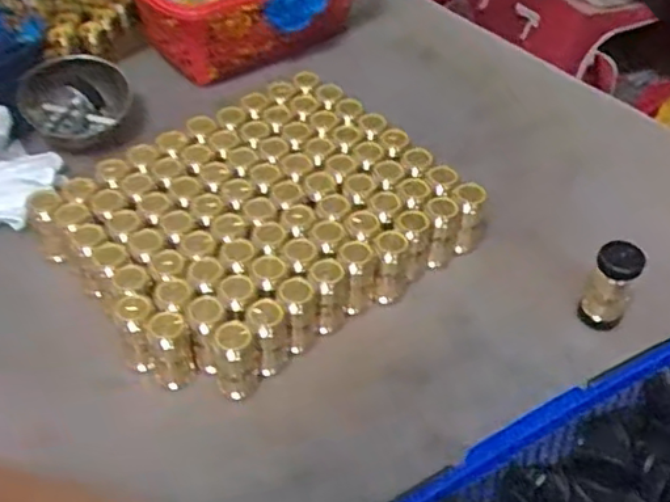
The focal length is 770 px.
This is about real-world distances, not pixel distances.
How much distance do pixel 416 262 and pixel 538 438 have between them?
222 millimetres

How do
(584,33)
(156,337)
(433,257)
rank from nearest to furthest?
(156,337) < (433,257) < (584,33)

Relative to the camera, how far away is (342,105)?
754 mm

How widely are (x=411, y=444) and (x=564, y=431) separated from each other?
123 millimetres

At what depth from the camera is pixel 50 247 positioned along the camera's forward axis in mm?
676

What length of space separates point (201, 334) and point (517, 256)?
0.31 metres

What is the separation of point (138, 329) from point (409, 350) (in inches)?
8.58

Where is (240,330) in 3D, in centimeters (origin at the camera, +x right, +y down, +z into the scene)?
(-7.0, 5.9, 56.5)

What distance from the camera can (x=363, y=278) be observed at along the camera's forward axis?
25.28 inches

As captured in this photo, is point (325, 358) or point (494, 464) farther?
point (325, 358)

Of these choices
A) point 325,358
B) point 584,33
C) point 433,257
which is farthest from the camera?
point 584,33

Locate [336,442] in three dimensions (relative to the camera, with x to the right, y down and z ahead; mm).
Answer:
(1, 143, 568)

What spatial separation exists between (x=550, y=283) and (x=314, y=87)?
1.004 ft

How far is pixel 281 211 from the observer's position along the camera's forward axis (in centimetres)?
65.3

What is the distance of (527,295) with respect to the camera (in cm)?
67.7

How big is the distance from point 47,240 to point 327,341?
0.26 m

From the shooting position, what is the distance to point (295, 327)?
60.6 centimetres

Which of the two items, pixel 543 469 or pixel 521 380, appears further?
pixel 521 380

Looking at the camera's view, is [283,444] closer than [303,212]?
Yes

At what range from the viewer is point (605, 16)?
155.7cm

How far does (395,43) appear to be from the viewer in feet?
2.86

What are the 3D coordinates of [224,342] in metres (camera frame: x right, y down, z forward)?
(-0.081, 0.067, 0.558)

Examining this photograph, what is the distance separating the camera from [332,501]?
546mm
